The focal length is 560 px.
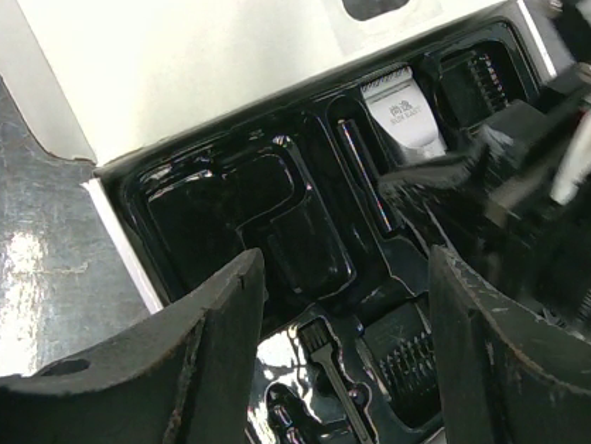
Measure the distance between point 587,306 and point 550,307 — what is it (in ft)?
0.048

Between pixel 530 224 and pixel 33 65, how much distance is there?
195 millimetres

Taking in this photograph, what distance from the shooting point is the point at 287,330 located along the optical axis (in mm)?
280

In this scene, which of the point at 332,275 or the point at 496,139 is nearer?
the point at 496,139

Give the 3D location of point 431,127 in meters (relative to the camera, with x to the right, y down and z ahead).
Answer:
(0.080, -0.055, 0.315)

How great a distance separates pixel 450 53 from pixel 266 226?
0.492 ft

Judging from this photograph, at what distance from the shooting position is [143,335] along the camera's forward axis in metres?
0.093

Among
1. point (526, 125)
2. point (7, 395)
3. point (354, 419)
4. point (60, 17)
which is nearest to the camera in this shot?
point (7, 395)

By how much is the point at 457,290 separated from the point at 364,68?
8.73 inches

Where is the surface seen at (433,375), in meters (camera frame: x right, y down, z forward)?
(0.077, 0.085, 0.306)

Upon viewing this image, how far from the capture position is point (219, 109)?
26.4 centimetres

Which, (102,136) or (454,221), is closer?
(454,221)

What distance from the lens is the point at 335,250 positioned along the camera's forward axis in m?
0.323

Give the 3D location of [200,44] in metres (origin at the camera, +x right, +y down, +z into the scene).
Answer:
(-0.044, -0.082, 0.256)

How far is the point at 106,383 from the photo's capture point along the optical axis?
0.222 feet

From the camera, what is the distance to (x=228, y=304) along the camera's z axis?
0.108m

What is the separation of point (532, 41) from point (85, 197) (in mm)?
275

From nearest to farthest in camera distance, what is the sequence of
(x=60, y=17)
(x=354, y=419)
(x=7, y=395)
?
(x=7, y=395), (x=60, y=17), (x=354, y=419)

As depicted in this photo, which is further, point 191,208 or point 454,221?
point 191,208

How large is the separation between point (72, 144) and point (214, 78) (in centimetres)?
7.1

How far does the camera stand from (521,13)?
0.323 meters

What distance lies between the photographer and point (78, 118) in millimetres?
241

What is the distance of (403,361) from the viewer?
0.988 ft
